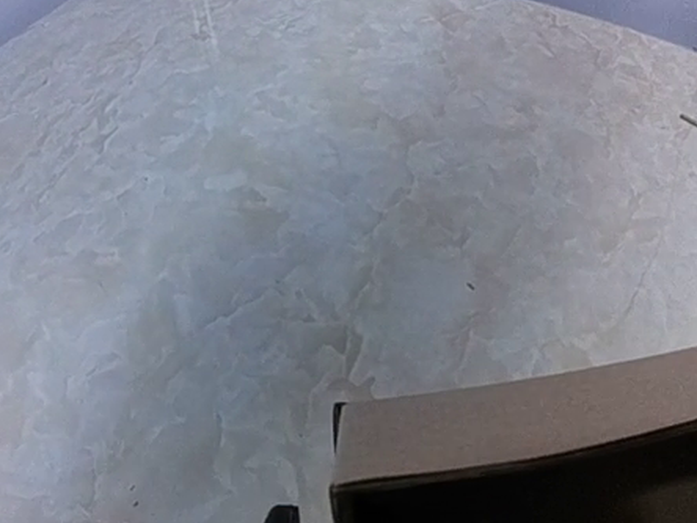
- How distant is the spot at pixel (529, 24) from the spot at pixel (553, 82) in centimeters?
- 8.6 centimeters
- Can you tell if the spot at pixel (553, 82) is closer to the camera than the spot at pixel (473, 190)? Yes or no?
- no
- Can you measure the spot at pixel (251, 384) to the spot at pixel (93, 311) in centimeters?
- 9.5 centimeters
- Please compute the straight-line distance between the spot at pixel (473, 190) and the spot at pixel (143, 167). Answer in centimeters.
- 19.7 centimeters
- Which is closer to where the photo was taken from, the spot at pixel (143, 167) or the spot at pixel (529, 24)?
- the spot at pixel (143, 167)
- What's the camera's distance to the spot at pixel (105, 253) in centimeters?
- 28.2 centimeters
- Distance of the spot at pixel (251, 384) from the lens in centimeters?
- 23.2 centimeters
